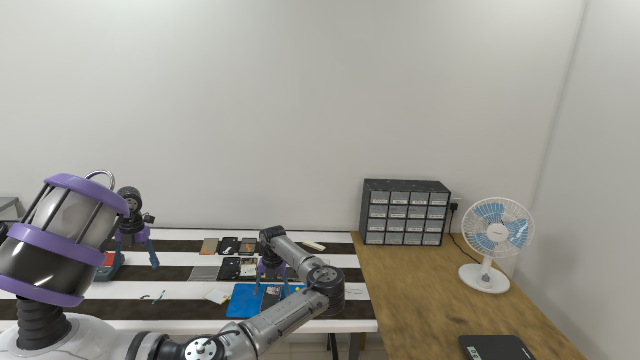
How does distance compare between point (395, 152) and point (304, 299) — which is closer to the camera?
point (304, 299)

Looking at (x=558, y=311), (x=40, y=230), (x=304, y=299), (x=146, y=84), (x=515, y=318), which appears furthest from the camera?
(x=558, y=311)

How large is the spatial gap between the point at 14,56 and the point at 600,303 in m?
2.732

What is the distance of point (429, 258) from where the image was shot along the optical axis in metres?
1.775

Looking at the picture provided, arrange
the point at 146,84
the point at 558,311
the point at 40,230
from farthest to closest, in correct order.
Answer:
the point at 558,311
the point at 146,84
the point at 40,230

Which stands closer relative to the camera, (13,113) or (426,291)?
(426,291)

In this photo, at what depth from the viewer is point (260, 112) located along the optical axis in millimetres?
1769

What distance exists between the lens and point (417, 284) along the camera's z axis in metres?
1.568

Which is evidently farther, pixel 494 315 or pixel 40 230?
pixel 494 315

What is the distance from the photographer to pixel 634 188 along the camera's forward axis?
144.1 cm

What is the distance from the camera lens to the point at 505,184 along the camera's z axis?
1.990 m

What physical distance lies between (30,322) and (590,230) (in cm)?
196.4

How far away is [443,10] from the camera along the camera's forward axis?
1675mm

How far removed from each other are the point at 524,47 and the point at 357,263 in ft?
4.217

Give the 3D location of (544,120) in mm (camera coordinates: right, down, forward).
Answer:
(1139, -302, 1885)

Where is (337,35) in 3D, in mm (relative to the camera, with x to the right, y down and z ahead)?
(79, -653, 1678)

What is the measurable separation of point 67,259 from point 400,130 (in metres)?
1.539

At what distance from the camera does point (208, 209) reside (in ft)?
6.283

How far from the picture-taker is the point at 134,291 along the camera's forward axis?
1420 mm

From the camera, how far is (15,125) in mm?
1708

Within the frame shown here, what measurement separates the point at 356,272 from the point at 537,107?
4.025 feet

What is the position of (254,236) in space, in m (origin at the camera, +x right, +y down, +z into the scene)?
(-0.332, 0.286, 1.883)

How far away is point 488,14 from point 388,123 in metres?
0.657
